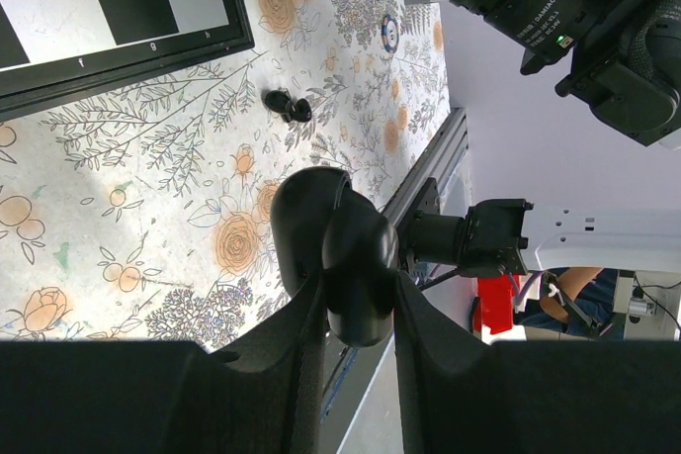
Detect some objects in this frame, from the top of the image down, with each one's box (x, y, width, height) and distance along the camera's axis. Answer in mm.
1. black chess piece: [263, 90, 32, 33]; 296 mm
2. black chess piece: [292, 99, 20, 24]; 317 mm

